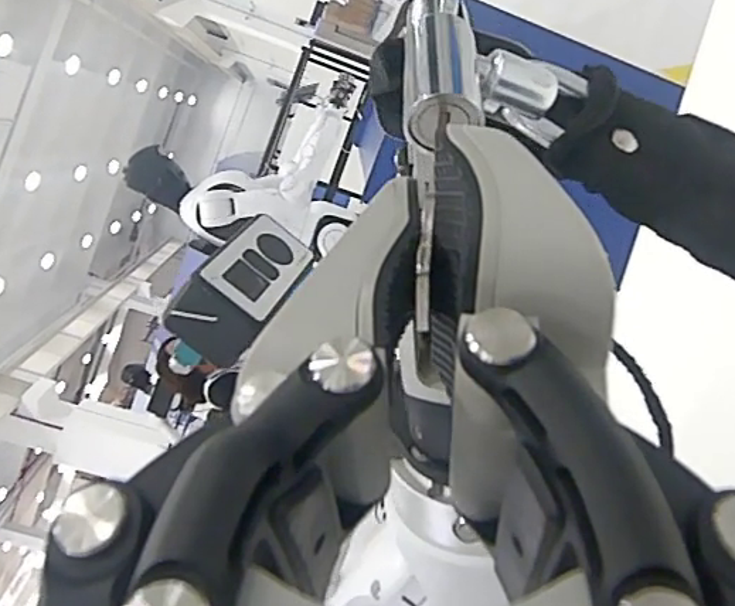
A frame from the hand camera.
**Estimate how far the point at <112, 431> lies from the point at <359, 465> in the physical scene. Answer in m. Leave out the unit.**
6.008

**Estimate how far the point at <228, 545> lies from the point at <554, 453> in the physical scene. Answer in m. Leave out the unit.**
0.036

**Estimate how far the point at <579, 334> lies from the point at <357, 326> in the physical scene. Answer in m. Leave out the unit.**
0.032

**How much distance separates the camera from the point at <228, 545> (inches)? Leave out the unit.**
2.9

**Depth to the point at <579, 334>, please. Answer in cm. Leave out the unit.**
9.9

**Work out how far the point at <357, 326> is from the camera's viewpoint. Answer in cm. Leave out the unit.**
9.7

